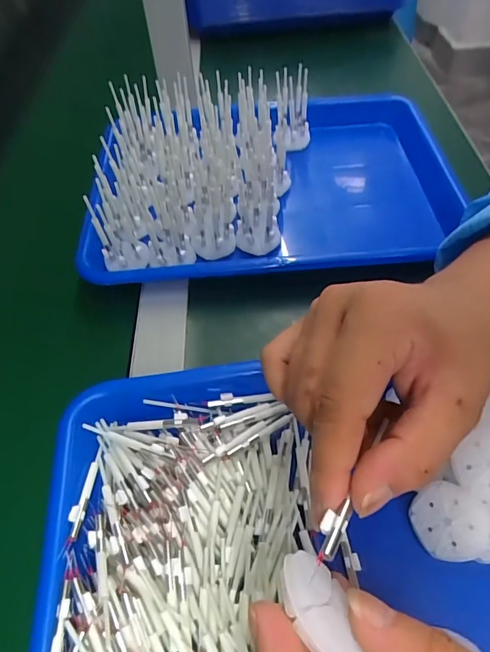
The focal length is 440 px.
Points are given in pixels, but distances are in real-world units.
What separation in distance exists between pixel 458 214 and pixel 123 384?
43.4 cm

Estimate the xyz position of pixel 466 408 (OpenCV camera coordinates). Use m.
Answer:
(0.090, 0.034, 0.179)

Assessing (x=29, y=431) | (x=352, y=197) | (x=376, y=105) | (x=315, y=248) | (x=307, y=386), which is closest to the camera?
(x=307, y=386)

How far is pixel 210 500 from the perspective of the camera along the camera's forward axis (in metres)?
0.25

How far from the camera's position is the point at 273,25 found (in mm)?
668

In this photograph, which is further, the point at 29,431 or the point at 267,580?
the point at 29,431

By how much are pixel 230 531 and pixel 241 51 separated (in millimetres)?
743

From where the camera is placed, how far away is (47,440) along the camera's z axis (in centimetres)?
77.8

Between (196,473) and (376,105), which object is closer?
(196,473)

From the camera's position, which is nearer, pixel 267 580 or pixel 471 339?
pixel 471 339

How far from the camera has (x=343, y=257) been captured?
1.142 ft

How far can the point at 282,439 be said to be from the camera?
0.908 feet

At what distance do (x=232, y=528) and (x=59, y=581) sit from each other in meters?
0.09

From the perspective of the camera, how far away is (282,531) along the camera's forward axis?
0.23 metres

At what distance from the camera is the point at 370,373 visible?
17.1 cm

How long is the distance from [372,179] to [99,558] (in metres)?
0.41

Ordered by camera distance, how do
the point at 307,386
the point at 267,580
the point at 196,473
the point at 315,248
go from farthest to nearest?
the point at 315,248 > the point at 196,473 > the point at 267,580 > the point at 307,386

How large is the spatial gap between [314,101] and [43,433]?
26.83 inches

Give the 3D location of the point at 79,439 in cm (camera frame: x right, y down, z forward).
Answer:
(-10.3, 7.1, 27.5)

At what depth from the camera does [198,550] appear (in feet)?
0.78

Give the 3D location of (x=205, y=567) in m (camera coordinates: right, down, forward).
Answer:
(-0.021, 0.126, 0.230)

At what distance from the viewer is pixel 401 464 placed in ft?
0.55

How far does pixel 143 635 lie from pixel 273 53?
0.80 meters
